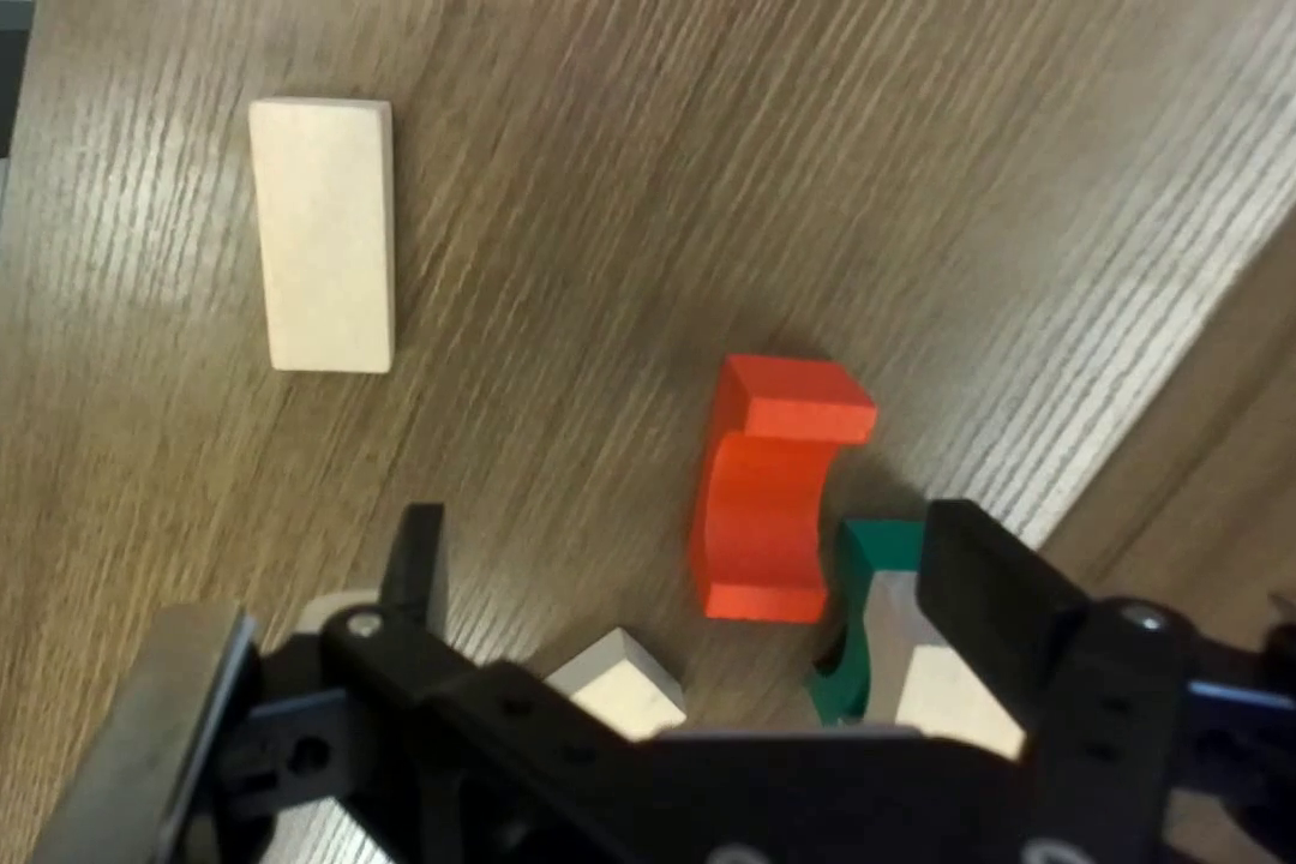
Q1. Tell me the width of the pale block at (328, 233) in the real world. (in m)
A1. 0.029 meters

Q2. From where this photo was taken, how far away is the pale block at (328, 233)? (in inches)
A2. 7.6 inches

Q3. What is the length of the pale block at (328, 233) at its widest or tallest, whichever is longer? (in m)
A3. 0.060 meters

